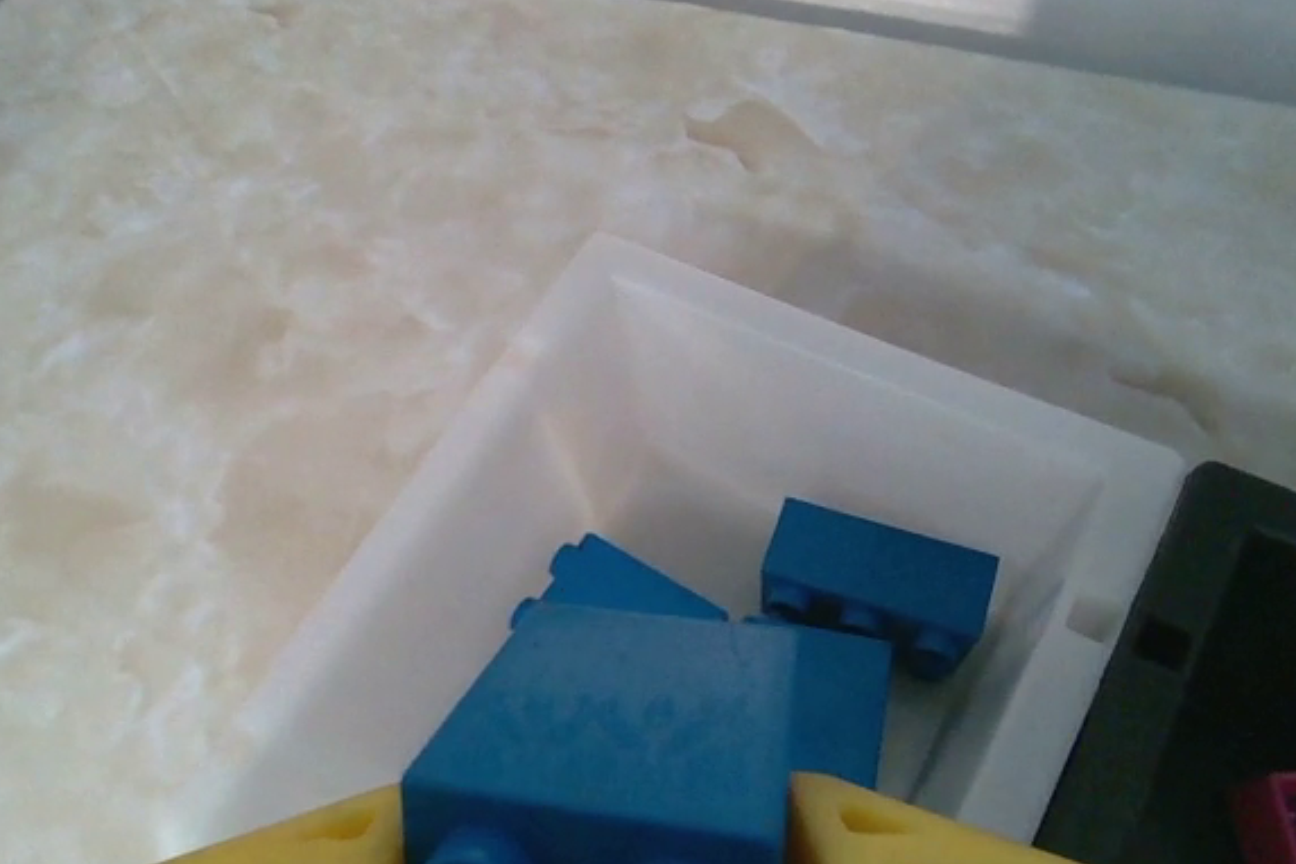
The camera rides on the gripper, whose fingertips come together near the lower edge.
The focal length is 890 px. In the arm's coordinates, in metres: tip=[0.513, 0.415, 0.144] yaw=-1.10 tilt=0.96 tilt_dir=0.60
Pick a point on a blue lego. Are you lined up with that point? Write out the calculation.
Blue lego: at (611, 763)
Where the gripper would land, going straight down: (603, 825)
Offset right in the picture ≈ 0.004 m
Offset up in the picture ≈ 0.002 m
Picture right, in the arm's axes = (cos(yaw), sin(yaw)) = (cos(-1.10), sin(-1.10)) = (0.454, -0.891)
Picture up, in the arm's axes = (-sin(yaw), cos(yaw)) = (0.891, 0.454)
Move = offset right × picture right + offset up × picture up = 0.004 × (0.454, -0.891) + 0.002 × (0.891, 0.454) = (0.004, -0.003) m
Goal = tip + move = (0.513, 0.415) + (0.004, -0.003) = (0.517, 0.412) m
Length of the move = √(0.004² + (-0.003)²) = 0.005 m
Lined up (within 0.02 m)? 0.005 < 0.02, so yes
